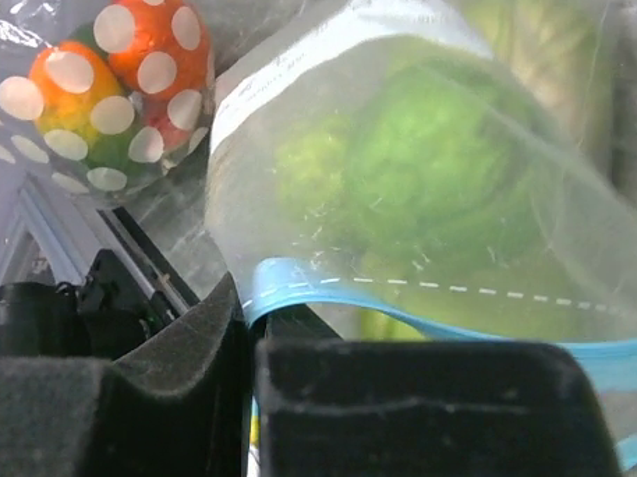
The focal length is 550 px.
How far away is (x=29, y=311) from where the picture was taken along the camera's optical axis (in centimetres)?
35.1

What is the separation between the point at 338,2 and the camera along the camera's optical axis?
361 mm

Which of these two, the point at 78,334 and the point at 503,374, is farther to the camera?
the point at 78,334

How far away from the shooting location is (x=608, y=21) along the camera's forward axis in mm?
271

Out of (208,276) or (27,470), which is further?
(208,276)

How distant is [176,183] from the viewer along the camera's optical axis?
0.457 m

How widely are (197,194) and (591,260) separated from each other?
0.974ft

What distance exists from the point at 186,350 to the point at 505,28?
0.845 ft

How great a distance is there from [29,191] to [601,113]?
0.574 meters

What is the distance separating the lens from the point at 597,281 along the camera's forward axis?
0.240 metres

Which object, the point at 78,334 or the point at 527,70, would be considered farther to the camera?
the point at 78,334

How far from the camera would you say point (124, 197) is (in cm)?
42.8

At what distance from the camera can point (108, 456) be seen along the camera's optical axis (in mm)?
36

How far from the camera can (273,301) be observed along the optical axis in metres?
0.109

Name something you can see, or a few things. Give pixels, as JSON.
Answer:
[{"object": "blue zipper strip", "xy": [384, 303]}]

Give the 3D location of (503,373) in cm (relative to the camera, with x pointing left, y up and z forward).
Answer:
(-1.1, -0.8, 3.4)

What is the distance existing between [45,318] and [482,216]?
28.7cm

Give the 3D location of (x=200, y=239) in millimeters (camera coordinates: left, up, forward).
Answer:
(95, 0, 435)
